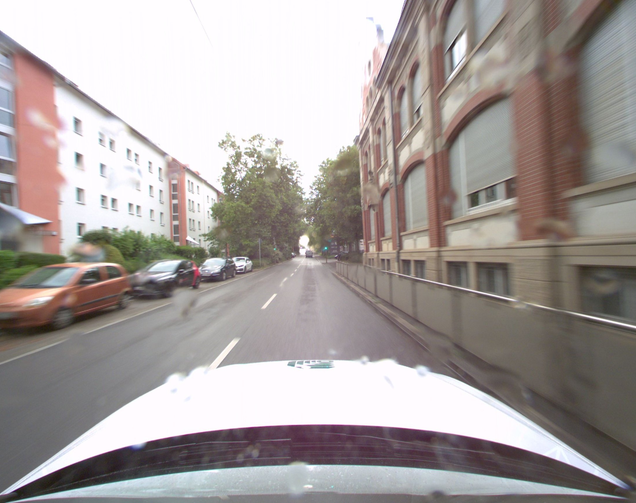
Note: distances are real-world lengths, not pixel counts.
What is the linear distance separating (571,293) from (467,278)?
136 inches

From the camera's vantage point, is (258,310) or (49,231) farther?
(49,231)

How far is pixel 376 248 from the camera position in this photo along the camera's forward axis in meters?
18.4

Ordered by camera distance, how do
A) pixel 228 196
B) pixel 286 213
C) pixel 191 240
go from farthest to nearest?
1. pixel 286 213
2. pixel 191 240
3. pixel 228 196

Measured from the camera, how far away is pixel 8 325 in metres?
5.74

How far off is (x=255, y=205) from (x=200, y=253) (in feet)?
30.6

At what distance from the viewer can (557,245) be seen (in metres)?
5.18

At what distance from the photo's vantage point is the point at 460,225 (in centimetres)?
865

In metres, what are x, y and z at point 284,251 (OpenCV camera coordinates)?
(-6.95, 0.01, 58.22)

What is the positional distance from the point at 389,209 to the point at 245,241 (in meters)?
18.6

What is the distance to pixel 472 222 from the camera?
800 cm

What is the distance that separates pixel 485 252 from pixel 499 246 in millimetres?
552

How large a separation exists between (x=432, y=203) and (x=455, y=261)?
2207 millimetres

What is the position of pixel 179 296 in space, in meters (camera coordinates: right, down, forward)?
(-5.46, 1.75, 10.82)

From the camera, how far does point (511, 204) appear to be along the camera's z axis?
6747 millimetres

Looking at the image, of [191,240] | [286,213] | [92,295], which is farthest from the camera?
[286,213]

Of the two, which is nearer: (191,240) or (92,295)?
(92,295)

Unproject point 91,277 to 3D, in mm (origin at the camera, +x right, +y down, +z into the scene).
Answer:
(-7139, 792, 8571)

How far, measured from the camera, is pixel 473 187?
27.1 ft

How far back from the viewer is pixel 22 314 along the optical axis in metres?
5.77

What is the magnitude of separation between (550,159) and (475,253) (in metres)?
2.86

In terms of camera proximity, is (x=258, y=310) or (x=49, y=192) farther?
(x=49, y=192)

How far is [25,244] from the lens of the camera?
50.6 ft
